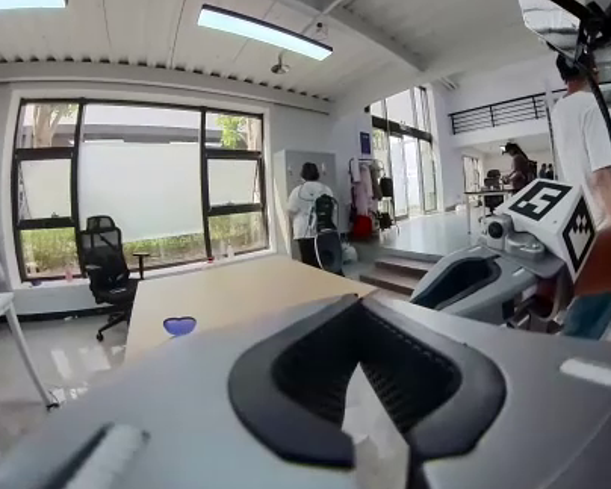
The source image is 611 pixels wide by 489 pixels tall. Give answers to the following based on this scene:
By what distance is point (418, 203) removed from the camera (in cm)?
582.9

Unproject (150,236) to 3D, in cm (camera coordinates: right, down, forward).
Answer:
(-232.6, -1.3, 326.8)

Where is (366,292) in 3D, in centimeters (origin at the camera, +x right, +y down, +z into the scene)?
(29.0, 24.4, 110.6)

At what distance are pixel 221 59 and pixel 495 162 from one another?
7.462m

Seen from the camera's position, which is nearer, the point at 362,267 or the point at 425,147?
the point at 362,267

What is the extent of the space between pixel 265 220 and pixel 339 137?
2232mm

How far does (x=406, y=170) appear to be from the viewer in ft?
18.000

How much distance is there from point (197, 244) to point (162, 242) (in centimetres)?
53.0

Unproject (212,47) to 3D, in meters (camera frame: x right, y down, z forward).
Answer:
(-1.241, -2.211, 2.039)

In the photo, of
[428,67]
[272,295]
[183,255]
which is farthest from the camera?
[183,255]

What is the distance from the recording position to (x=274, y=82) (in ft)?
9.959

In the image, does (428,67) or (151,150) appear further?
(151,150)

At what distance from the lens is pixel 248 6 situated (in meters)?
1.405

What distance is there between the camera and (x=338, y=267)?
2.954 m

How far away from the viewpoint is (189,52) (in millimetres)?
2080

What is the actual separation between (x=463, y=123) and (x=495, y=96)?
123.3cm

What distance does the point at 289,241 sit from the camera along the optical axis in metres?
3.510

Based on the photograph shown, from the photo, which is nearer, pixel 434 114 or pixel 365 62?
pixel 365 62

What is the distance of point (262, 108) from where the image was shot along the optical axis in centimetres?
337.6

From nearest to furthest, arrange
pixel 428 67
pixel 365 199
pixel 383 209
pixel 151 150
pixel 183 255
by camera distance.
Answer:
pixel 428 67 < pixel 151 150 < pixel 183 255 < pixel 365 199 < pixel 383 209

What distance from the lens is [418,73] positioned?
7.382ft

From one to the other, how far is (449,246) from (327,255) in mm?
1979

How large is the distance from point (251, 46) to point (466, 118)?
234.60 inches
